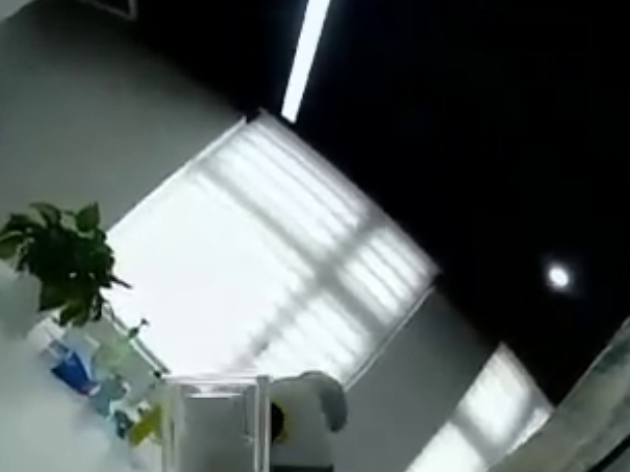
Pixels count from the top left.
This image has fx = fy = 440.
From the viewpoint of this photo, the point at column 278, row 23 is 277.3 centimeters away.
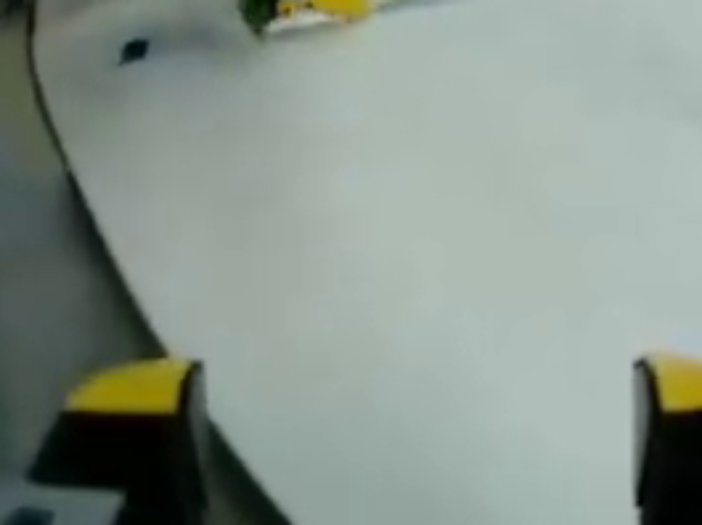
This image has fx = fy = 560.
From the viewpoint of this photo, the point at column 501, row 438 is 18.8 centimeters away.
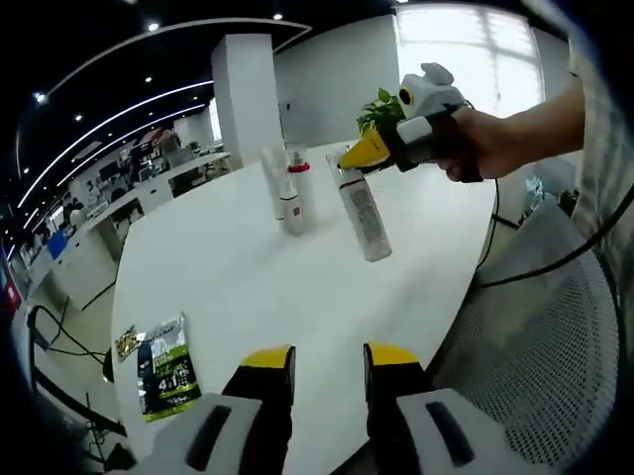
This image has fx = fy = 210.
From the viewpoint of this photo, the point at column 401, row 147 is 17.4 centimeters away.
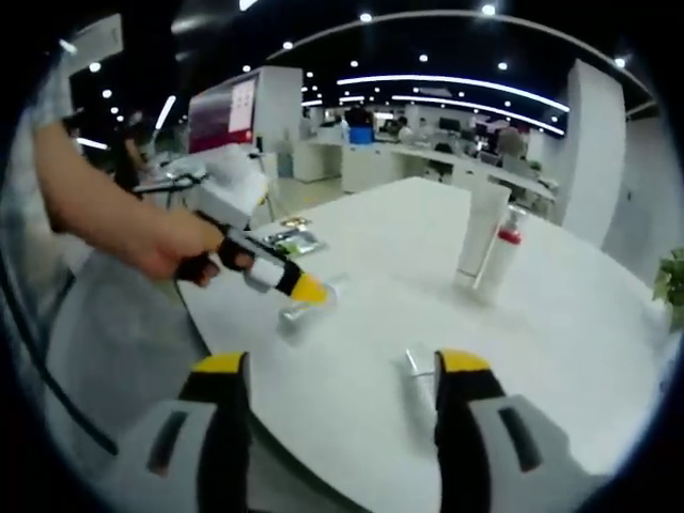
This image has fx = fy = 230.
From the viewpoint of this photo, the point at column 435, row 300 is 32.2 centimeters away.
